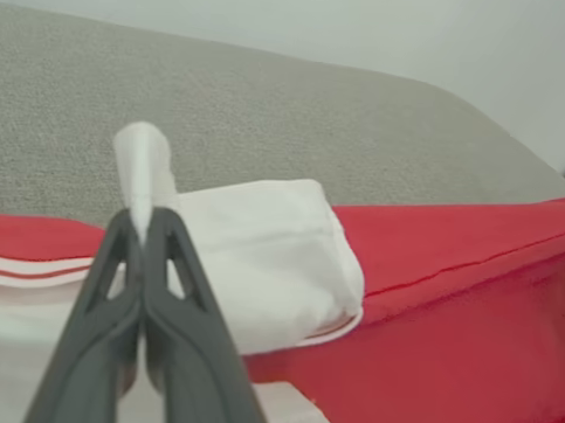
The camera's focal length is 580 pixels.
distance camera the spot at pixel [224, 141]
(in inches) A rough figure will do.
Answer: 13 in
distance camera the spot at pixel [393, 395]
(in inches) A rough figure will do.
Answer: 10 in
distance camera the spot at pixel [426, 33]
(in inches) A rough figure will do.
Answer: 36 in
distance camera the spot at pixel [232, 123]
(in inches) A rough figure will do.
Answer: 14 in
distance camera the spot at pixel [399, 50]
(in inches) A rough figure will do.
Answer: 36 in
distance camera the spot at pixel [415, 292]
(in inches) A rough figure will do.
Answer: 11 in
